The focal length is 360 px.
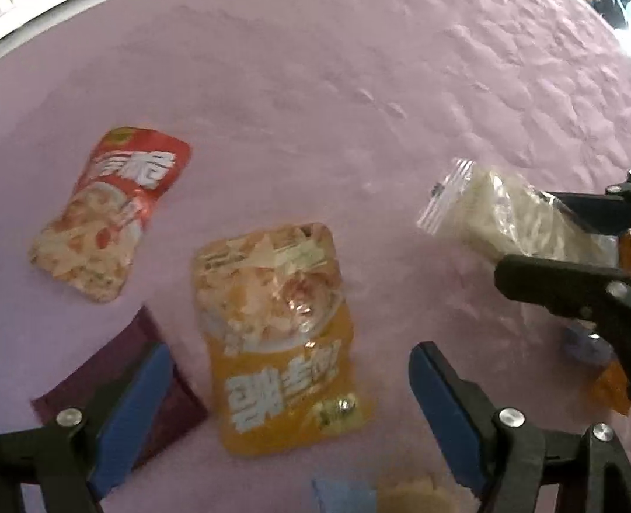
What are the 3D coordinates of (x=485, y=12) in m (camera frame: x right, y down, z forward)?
(0.150, -0.204, 0.227)

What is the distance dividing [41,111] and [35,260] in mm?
113

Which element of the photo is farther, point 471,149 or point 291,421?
point 471,149

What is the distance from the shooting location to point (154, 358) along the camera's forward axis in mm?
93

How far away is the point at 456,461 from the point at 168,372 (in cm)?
8.6

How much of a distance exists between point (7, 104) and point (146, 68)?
119mm

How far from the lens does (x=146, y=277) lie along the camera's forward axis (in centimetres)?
14.0

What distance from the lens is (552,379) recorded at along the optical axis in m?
0.14

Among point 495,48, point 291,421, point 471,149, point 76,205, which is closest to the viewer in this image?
point 291,421

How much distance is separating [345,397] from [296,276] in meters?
0.05

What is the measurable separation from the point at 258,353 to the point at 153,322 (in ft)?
0.15

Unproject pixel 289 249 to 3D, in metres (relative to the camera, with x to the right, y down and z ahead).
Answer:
(-0.010, -0.003, 0.142)

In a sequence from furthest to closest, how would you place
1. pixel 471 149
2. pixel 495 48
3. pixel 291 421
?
pixel 495 48 → pixel 471 149 → pixel 291 421

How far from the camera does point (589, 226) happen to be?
0.399 ft

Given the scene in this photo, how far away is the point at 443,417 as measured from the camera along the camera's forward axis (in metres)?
0.08

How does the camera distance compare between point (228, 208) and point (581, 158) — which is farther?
point (581, 158)

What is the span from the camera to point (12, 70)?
0.18m

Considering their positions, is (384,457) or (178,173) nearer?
(384,457)

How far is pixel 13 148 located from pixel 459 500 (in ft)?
1.01

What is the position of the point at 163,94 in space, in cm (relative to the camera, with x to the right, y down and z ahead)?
(-8.4, -9.1, 17.4)

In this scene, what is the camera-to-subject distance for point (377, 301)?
0.14 m

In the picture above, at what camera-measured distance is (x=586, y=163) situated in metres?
0.18

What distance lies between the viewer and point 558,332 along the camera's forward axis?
0.14 metres
